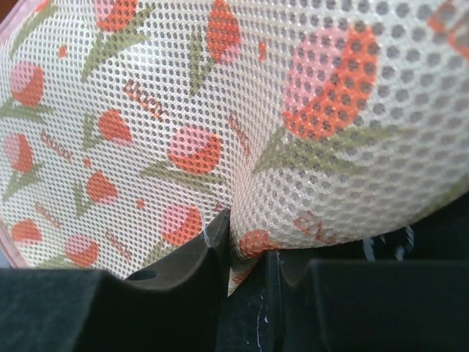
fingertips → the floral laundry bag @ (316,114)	0.075 m.
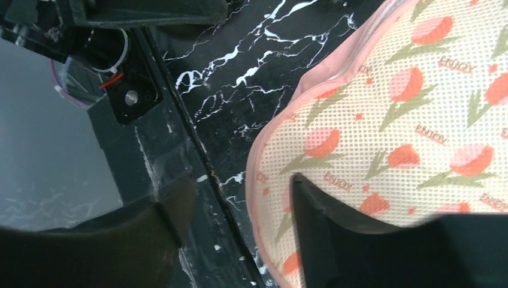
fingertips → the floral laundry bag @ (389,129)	0.117 m.
